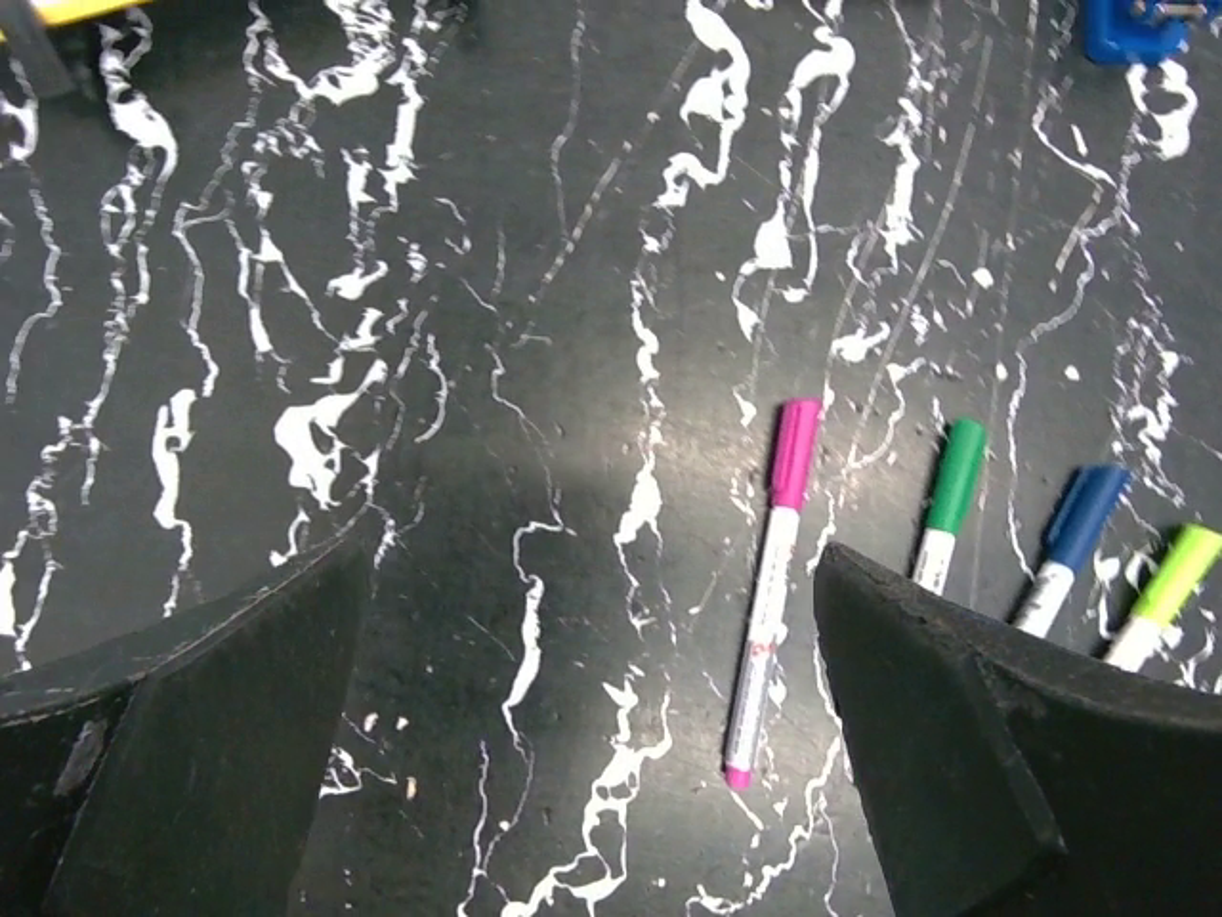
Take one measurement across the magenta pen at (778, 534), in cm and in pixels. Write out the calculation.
Physical size ~ 13.9 cm
Opposite edges: (732, 785), (804, 400)
Size in pixels = sqrt((804 - 732)**2 + (785 - 400)**2) = 392 px
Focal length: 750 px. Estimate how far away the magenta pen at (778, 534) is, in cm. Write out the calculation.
Distance from the camera = focal length * physical size / size in pixels = 750 * 13.9 / 392 = 26.6 cm
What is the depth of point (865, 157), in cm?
28.1
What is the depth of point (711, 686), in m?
0.275
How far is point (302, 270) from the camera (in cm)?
28.2
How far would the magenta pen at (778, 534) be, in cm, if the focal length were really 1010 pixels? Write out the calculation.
Distance from the camera = focal length * physical size / size in pixels = 1010 * 13.9 / 392 = 35.8 cm
